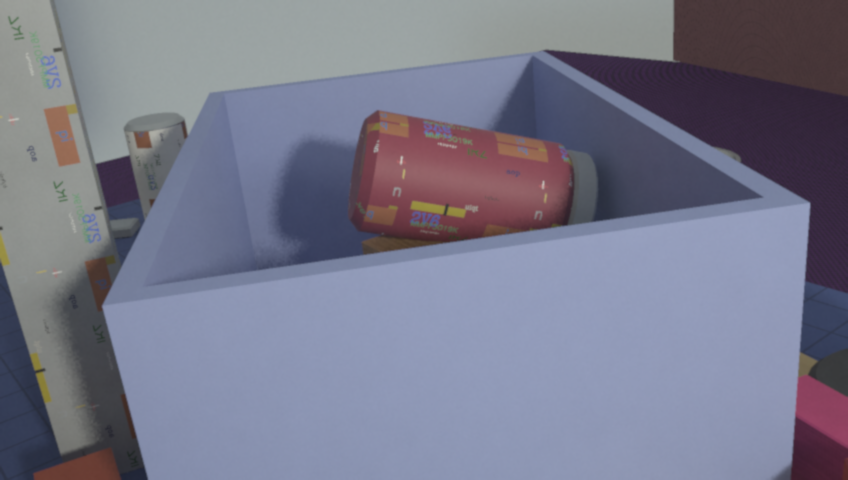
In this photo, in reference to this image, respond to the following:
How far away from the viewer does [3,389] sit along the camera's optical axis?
0.60 meters

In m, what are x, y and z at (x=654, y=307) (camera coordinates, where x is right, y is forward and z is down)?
(0.088, 0.327, 0.026)

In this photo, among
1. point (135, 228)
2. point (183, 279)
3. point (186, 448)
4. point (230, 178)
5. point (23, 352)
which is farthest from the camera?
point (135, 228)

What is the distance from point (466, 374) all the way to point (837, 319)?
14.29 inches

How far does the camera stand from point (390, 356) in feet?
1.05

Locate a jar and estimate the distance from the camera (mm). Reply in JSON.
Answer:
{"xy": [463, 181], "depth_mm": 484}

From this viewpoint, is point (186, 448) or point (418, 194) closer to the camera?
point (186, 448)

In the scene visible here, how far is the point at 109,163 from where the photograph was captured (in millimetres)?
4635

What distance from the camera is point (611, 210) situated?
0.52 metres

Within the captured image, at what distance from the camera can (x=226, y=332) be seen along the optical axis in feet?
1.01

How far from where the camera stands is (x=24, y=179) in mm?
424

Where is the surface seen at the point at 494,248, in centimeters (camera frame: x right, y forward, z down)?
(2.6, 30.9, 0.3)

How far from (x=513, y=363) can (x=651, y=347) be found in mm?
55

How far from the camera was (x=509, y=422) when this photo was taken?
1.104 feet

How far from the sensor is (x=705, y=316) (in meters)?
0.33

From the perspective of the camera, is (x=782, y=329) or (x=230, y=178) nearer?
(x=782, y=329)

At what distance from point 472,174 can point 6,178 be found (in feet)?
0.80

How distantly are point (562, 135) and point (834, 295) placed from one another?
225 millimetres
